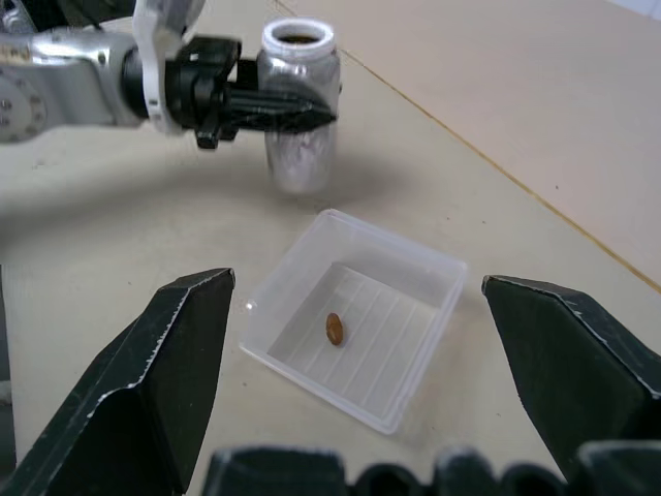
Report the depth value at the box. I need it in cm. Round it.
Answer:
27 cm
I'd like to know the width of the box. I need it in cm. Round it.
Answer:
11 cm
